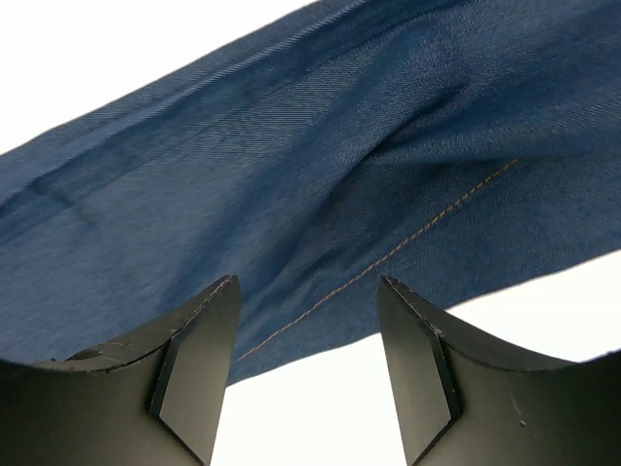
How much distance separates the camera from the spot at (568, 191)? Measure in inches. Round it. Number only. 7
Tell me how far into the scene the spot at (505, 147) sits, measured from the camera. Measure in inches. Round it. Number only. 7
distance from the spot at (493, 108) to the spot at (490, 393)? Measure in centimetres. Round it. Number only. 15
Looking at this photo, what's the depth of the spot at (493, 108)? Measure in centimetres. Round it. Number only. 17
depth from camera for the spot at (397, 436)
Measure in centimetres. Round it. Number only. 23
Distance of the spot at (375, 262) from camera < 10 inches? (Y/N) Y
